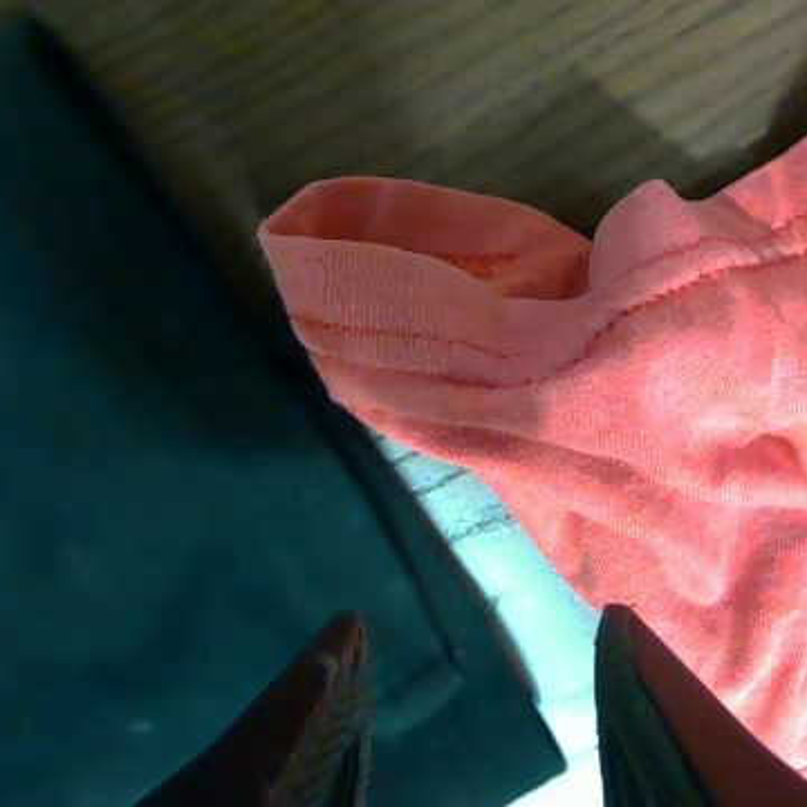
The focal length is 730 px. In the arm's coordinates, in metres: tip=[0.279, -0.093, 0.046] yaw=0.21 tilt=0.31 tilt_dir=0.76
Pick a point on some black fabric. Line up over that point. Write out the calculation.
Black fabric: pixel (88, 507)
Spot straight below the gripper: (403, 494)
Gap right in the image: about -0.060 m
Gap up in the image: about 0.003 m
Image right, in the arm's axes = (cos(yaw), sin(yaw)) = (cos(0.21), sin(0.21)) = (0.978, 0.208)
Image up, in the arm's axes = (-sin(yaw), cos(yaw)) = (-0.208, 0.978)
Move = gap right * image right + gap up * image up = -0.060 * (0.978, 0.208) + 0.003 * (-0.208, 0.978) = (-0.059, -0.010) m
New position = tip + move = (0.279, -0.093) + (-0.059, -0.010) = (0.220, -0.103) m
Length of the move = sqrt((-0.059)^2 + (-0.010)^2) = 0.060 m
Lined up before the move (within 0.02 m)? 0.060 >= 0.02, so no
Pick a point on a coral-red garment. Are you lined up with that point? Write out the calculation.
Coral-red garment: pixel (776, 413)
Spot straight below the gripper: (403, 494)
Gap right in the image: about 0.061 m
Gap up in the image: about 0.023 m
Image right, in the arm's axes = (cos(yaw), sin(yaw)) = (cos(0.21), sin(0.21)) = (0.978, 0.208)
Image up, in the arm's axes = (-sin(yaw), cos(yaw)) = (-0.208, 0.978)
Move = gap right * image right + gap up * image up = 0.061 * (0.978, 0.208) + 0.023 * (-0.208, 0.978) = (0.055, 0.035) m
New position = tip + move = (0.279, -0.093) + (0.055, 0.035) = (0.334, -0.058) m
Length of the move = sqrt(0.055^2 + 0.035^2) = 0.065 m
Lined up (within 0.02 m)? 0.065 >= 0.02, so no
